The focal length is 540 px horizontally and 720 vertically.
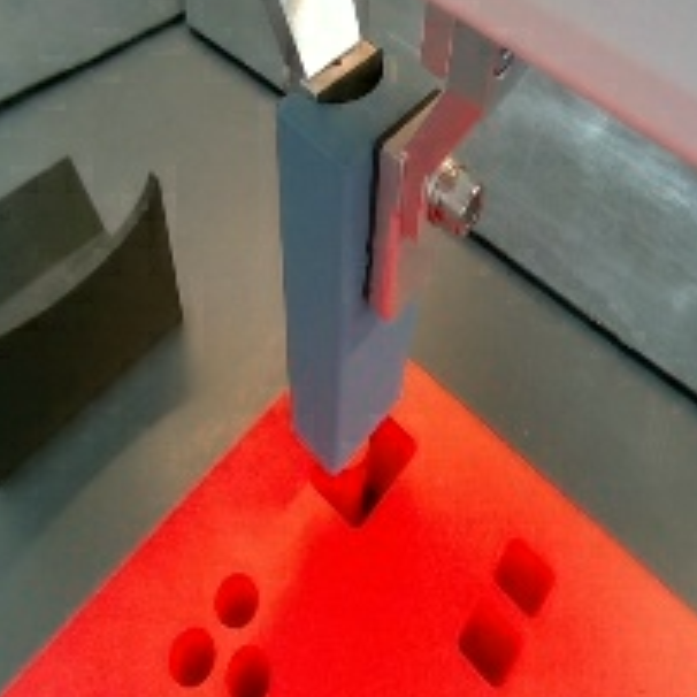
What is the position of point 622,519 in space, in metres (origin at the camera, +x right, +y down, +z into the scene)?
(0.136, 0.064, 0.270)

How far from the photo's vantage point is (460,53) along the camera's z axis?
0.10 meters

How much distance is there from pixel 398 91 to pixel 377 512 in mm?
121

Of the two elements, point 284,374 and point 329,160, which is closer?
point 329,160

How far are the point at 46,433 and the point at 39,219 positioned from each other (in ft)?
0.35

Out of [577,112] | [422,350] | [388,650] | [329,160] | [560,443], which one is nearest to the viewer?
[329,160]

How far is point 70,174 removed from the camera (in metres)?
0.32

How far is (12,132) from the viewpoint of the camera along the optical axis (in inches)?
15.63

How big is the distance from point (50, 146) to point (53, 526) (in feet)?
0.79

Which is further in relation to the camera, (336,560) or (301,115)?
(336,560)

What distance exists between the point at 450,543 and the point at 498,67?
141mm

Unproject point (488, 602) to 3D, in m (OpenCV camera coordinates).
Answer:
(0.050, 0.069, 0.195)

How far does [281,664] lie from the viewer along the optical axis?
17.7 centimetres

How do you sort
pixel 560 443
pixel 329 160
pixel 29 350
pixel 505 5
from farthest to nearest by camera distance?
pixel 560 443, pixel 29 350, pixel 329 160, pixel 505 5

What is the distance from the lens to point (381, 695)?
174mm

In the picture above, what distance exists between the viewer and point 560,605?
0.20 m

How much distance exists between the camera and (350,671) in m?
0.18

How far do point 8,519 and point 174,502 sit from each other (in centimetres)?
7.6

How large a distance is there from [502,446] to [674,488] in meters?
0.12

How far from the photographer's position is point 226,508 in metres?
0.20

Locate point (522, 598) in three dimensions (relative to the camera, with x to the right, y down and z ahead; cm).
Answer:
(6.8, 7.3, 21.1)

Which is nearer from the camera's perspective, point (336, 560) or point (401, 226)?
point (401, 226)

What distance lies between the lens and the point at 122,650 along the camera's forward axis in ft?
0.57
